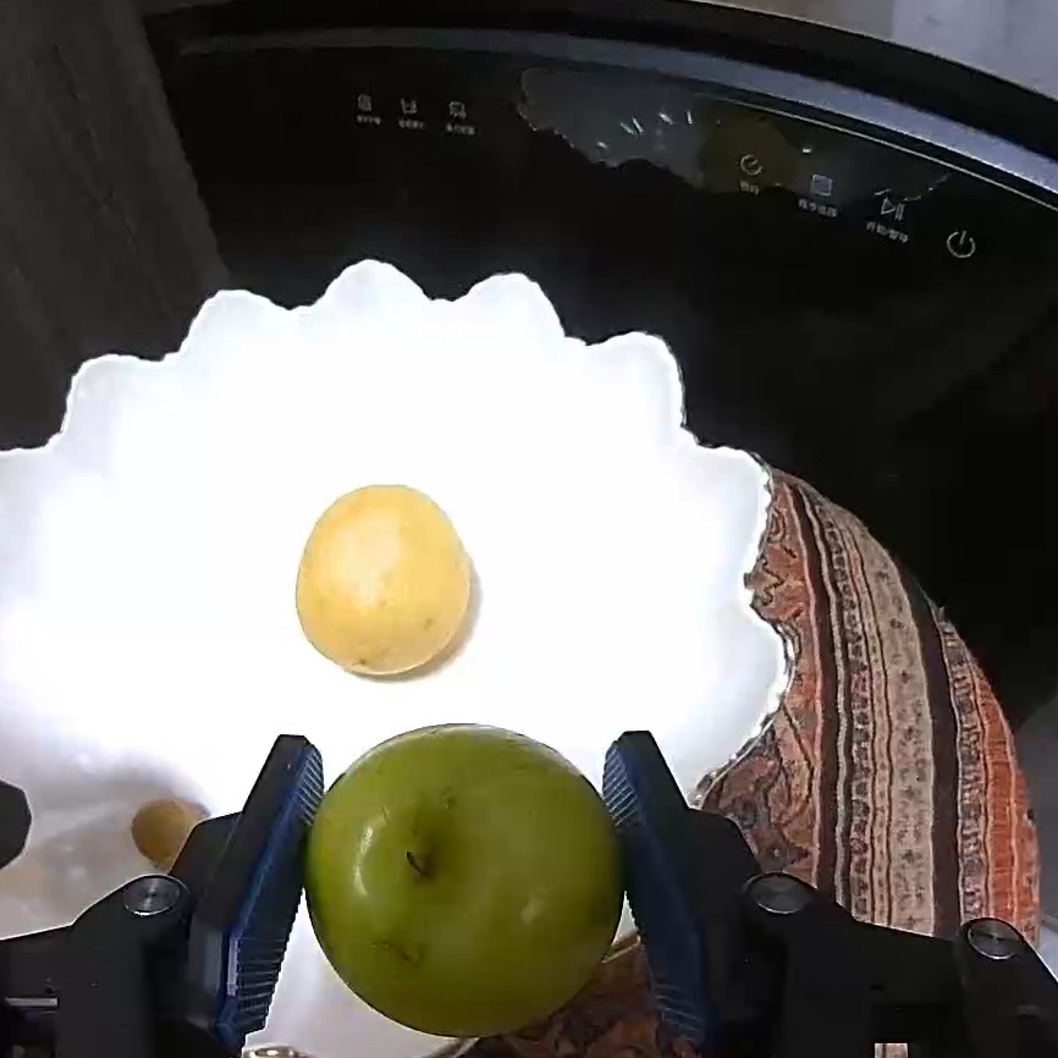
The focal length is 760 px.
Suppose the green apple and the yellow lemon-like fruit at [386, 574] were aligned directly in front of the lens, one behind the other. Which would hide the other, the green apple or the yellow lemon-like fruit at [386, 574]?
the green apple
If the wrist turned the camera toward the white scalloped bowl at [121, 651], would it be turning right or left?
left
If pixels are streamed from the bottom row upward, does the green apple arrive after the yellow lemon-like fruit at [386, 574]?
no
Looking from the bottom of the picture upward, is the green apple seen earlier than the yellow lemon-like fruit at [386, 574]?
yes
